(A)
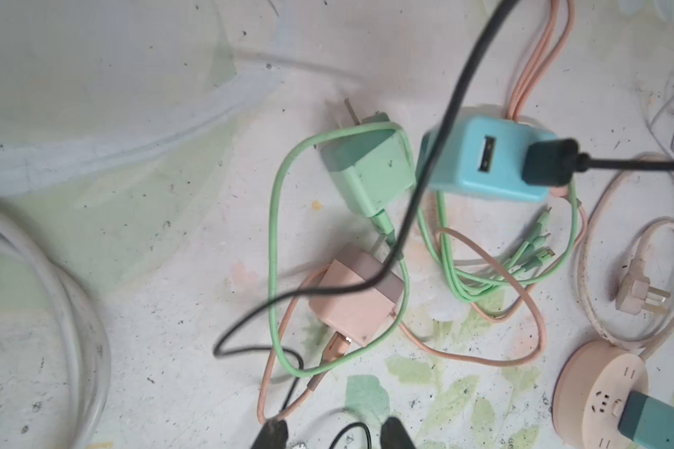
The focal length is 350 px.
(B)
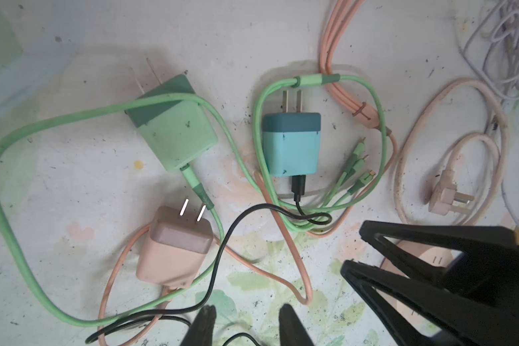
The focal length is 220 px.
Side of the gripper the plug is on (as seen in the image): left
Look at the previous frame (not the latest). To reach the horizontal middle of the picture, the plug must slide left.
